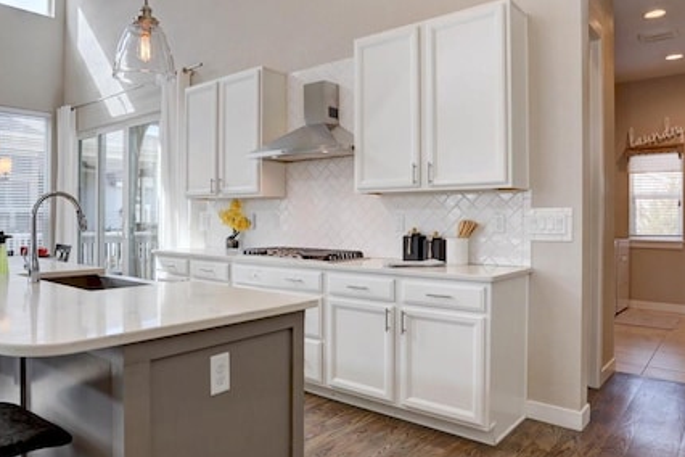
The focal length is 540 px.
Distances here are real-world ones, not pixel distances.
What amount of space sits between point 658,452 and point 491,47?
2.24 m

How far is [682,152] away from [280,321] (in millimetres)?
7027

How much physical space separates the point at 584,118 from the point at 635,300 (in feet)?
17.7

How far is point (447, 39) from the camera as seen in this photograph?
3192 mm

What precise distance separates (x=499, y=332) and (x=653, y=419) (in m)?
1.23

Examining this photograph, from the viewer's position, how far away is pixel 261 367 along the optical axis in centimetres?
183

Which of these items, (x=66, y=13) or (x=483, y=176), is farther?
(x=66, y=13)

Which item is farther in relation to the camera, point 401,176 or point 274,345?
point 401,176

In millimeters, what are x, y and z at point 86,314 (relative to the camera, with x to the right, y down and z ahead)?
(-805, 270, 1625)

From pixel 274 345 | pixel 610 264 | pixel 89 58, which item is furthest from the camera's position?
pixel 89 58

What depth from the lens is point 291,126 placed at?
14.6 feet

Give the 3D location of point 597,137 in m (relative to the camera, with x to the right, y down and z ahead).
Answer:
(1.75, -0.64, 3.99)

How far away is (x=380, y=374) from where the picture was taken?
3.18 metres

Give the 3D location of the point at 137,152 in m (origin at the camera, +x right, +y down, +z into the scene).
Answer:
(-2.41, -0.90, 6.10)

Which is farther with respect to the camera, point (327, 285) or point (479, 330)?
point (327, 285)

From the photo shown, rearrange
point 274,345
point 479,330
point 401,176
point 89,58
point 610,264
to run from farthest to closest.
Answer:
1. point 89,58
2. point 610,264
3. point 401,176
4. point 479,330
5. point 274,345

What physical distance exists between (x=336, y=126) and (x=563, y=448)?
2437 mm

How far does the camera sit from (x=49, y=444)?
146 centimetres

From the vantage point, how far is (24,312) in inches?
65.3

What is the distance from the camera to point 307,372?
3547mm

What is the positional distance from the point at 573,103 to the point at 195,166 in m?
2.99

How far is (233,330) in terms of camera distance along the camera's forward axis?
67.5 inches

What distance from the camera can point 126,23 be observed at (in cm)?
625
